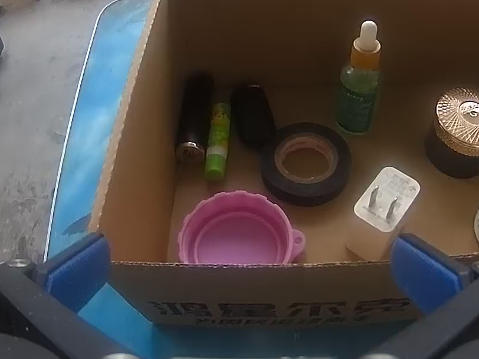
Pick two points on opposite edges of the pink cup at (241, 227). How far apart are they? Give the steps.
Actual size ≈ 7.1 cm
Endpoints: (181, 227), (292, 227)
Size in pixels = 292 − 181 = 111 px
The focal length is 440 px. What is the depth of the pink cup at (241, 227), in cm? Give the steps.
Depth = focal length × actual size / size in pixels = 440 × 7.1 / 111 = 28.1 cm
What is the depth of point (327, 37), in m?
0.339
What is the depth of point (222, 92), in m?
0.371
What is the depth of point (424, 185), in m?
0.309
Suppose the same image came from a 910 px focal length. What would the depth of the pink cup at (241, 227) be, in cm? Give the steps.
Depth = focal length × actual size / size in pixels = 910 × 7.1 / 111 = 58.2 cm
